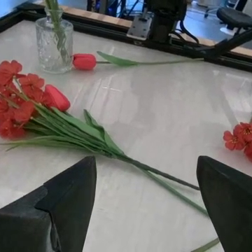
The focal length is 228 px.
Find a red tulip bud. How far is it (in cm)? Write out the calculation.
Pixel: (55, 98)
Edge pixels: (45, 87), (67, 109)
Apparent size = √((67 − 45)² + (109 − 87)²) = 31 px
Real size ≈ 4.4 cm
Depth = focal length × real size ÷ apparent size = 228 × 4.4 ÷ 31 = 32.4 cm
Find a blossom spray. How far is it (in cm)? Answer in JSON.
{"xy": [15, 94], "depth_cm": 29.2}
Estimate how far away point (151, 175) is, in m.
0.291
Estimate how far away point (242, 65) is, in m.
0.582
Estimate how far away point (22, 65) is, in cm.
43.1
